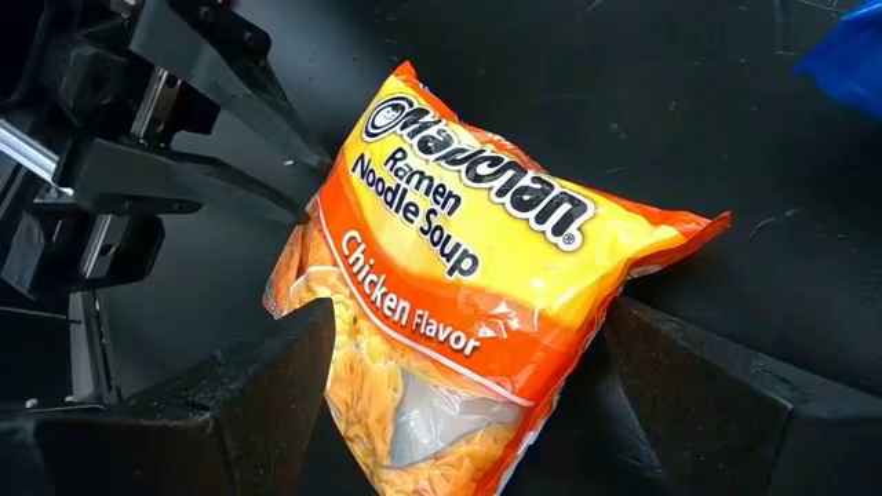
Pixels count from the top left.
how far away is the red-and-yellow Maruchan packet from the camera in this shot
A: 4.8 inches
B: 3.3 inches

A

Based on the hand-eye camera, up or down to aim at the red-and-yellow Maruchan packet?
A: down
B: up

B

